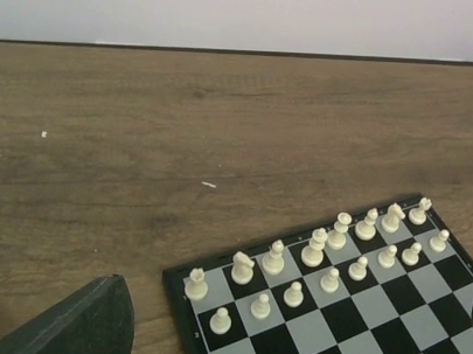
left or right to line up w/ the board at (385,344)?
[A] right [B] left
[A]

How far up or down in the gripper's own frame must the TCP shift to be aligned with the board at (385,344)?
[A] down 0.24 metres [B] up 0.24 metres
[A]

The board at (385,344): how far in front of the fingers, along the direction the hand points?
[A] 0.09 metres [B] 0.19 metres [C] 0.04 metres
[B]

